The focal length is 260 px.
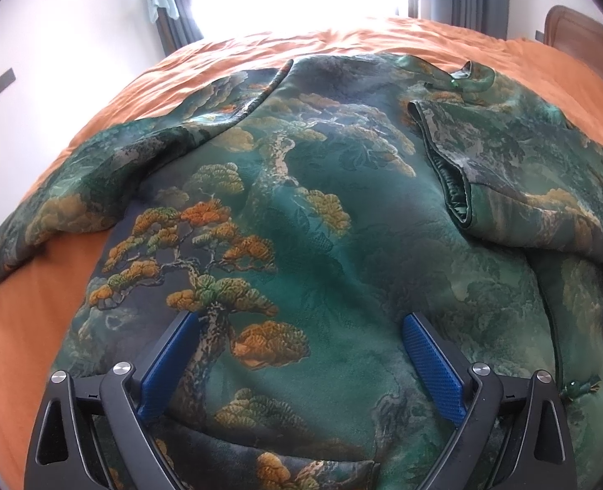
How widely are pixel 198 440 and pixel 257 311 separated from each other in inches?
2.36

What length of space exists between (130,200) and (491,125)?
0.278 m

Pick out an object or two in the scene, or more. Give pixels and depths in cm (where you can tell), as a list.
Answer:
- white wall (30, 71)
- large green jacket (322, 226): 11.9 cm

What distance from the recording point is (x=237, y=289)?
108 millimetres

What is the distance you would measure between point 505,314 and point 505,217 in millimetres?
52

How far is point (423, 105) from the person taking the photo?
160 millimetres

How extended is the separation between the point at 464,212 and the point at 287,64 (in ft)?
0.744

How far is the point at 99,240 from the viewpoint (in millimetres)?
144

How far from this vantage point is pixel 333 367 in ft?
0.279

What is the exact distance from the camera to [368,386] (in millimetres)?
79

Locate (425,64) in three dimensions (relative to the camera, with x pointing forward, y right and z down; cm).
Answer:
(21.5, 14.4, -20.7)

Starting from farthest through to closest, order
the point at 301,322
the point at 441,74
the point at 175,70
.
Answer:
1. the point at 175,70
2. the point at 441,74
3. the point at 301,322

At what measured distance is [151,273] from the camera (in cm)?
11.7

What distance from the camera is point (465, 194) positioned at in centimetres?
12.0

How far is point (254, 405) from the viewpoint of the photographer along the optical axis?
7.9 centimetres

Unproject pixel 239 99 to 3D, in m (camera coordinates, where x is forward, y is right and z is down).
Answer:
(0.208, -0.057, -0.135)

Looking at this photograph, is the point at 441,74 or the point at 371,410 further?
the point at 441,74

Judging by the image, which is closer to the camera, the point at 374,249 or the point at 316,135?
the point at 374,249
